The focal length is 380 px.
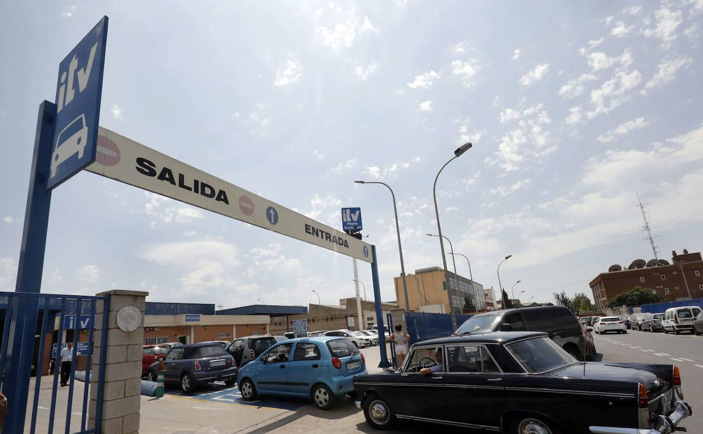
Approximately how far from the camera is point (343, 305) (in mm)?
63656

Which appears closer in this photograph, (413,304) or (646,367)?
(646,367)

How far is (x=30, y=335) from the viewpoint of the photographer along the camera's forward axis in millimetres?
4539

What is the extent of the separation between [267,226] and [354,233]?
848cm

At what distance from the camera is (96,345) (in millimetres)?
5234

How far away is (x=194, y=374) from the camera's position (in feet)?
38.0

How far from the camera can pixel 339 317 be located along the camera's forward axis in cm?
5656

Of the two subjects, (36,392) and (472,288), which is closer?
(36,392)

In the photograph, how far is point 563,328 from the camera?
11.9 m

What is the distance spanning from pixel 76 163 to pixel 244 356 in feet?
39.5

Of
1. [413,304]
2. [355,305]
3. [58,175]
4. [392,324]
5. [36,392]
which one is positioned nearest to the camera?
[36,392]

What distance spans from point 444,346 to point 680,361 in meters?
10.9

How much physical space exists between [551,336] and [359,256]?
6527 millimetres

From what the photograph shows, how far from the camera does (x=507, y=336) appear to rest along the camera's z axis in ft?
18.6

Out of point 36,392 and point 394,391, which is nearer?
point 36,392

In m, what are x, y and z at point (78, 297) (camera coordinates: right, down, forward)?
(-3.40, 1.00, 4.78)

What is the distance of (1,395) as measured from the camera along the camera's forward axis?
371cm

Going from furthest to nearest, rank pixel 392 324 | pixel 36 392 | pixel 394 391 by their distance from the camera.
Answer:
pixel 392 324, pixel 394 391, pixel 36 392

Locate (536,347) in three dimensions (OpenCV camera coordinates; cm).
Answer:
(267, 188, 554)

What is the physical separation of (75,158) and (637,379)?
716 centimetres

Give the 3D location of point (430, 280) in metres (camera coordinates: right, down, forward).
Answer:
(13.74, 11.18, 67.25)

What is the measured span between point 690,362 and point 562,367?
9.90m

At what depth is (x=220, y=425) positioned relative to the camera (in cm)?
751
